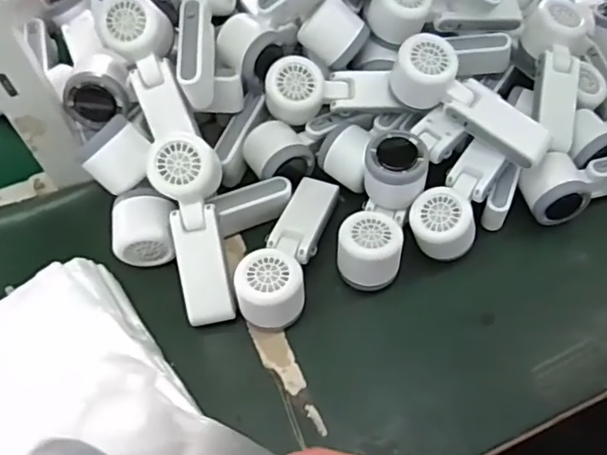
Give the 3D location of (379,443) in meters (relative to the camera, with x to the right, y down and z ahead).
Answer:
(0.063, 0.177, 0.462)

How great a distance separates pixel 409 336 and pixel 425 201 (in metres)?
0.126

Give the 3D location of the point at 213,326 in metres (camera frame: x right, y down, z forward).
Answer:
(-0.079, 0.091, 0.534)

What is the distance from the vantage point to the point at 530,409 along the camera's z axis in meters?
0.470

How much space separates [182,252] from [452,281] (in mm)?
249

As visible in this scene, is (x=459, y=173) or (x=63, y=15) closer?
(x=459, y=173)

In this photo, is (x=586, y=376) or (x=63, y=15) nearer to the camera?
(x=586, y=376)

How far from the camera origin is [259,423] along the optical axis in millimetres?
481

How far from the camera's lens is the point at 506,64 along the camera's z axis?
0.599m

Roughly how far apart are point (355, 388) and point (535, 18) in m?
0.417

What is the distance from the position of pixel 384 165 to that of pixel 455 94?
9.9 cm

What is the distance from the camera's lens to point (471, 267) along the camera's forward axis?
54.2cm

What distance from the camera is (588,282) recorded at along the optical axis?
21.00 inches

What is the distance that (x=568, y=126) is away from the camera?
0.553m

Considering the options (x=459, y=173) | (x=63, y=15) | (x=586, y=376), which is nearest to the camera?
(x=586, y=376)

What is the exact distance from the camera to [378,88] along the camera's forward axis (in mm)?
582

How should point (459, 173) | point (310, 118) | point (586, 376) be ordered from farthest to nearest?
point (310, 118) > point (459, 173) > point (586, 376)

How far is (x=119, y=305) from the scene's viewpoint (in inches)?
20.13

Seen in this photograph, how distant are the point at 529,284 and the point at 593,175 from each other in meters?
0.129

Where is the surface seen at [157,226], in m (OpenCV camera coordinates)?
(-0.128, 0.000, 0.535)

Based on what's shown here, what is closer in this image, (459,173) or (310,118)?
(459,173)

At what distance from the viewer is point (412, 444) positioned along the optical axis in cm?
46.0

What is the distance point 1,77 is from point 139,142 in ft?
0.374
